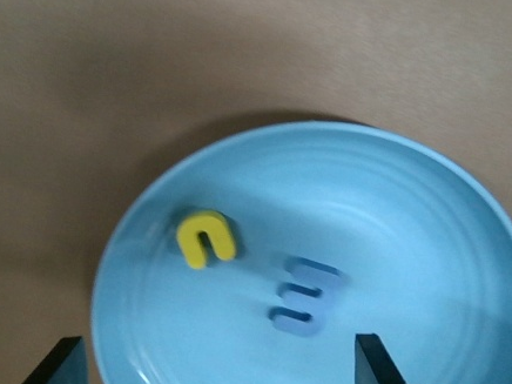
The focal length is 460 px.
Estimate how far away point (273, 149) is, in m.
0.192
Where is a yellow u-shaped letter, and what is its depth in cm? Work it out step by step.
Pixel: (210, 223)
Opposite edges: (180, 247), (230, 230)
Size in the image = √((230 - 180)² + (247 - 230)²) = 53 px
Real size ≈ 2.4 cm
Distance = focal length × real size / size in the image = 460 × 2.4 / 53 = 20.8 cm
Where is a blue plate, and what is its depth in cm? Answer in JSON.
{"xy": [208, 374], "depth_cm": 22.9}
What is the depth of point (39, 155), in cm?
20.8
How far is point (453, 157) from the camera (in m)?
0.202
